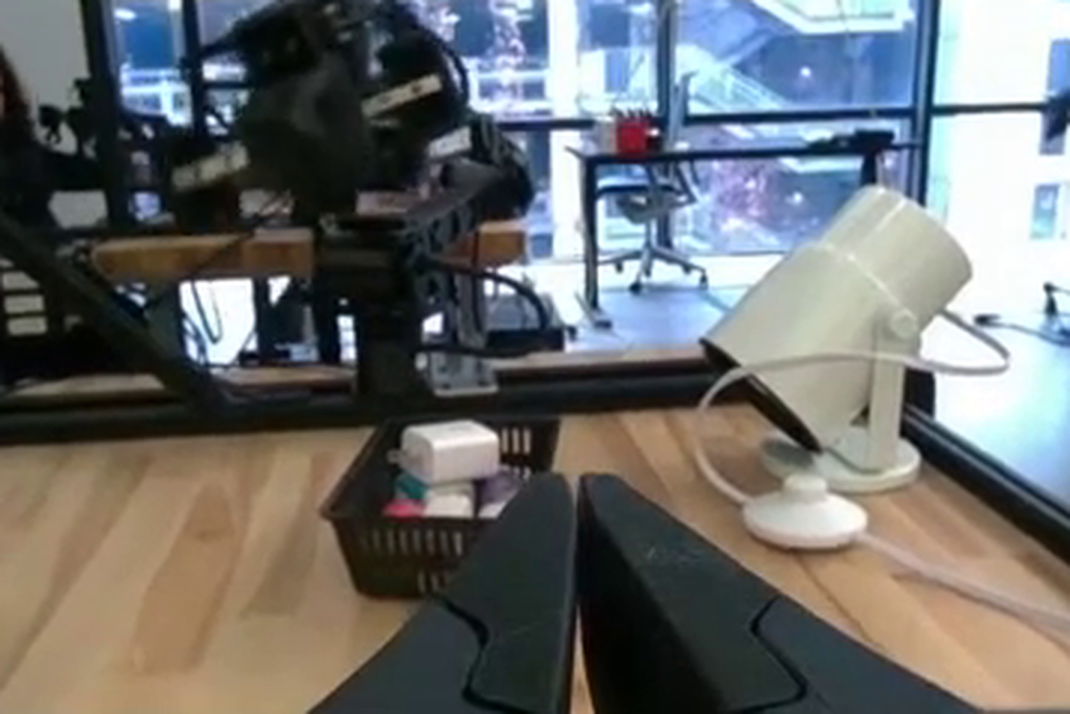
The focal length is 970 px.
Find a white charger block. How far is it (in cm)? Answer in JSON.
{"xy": [452, 452], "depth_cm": 55.4}
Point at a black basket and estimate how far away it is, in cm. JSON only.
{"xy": [404, 551], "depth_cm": 49.8}
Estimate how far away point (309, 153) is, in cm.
54.4
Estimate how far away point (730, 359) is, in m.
0.61
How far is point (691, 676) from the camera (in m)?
0.07
